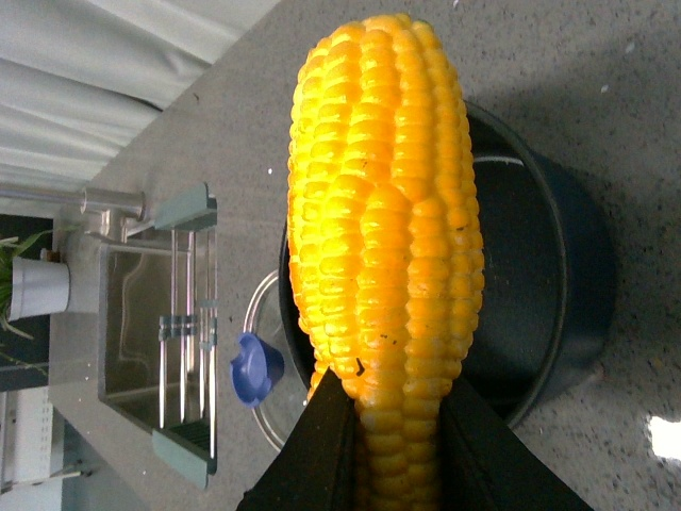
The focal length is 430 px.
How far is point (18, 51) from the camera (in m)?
0.502
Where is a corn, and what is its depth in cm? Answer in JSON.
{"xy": [386, 242], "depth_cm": 7.8}
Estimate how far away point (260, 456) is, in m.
0.429
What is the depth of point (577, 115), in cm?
21.7
